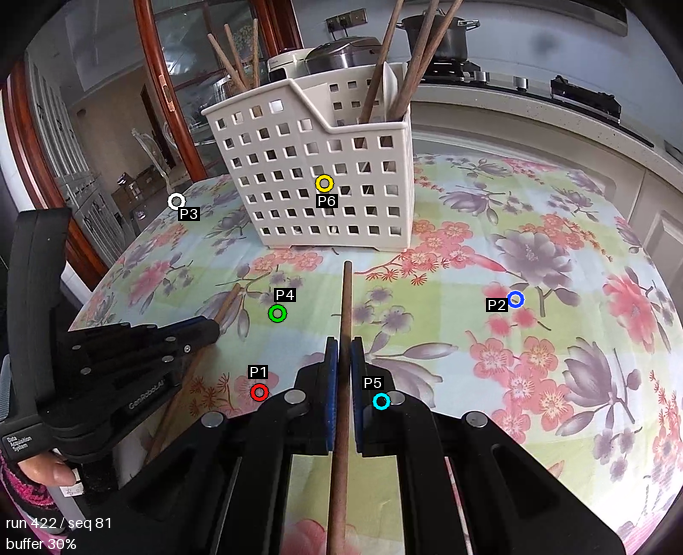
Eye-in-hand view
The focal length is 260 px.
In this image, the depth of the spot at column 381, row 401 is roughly 3.1 inches.
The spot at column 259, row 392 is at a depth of 5.9 inches.
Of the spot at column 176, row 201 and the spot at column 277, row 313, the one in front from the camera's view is the spot at column 277, row 313.
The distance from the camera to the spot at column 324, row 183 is 7.2 inches.
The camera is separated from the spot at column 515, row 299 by 6.3 inches.
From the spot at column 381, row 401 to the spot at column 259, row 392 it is 4.0 inches.
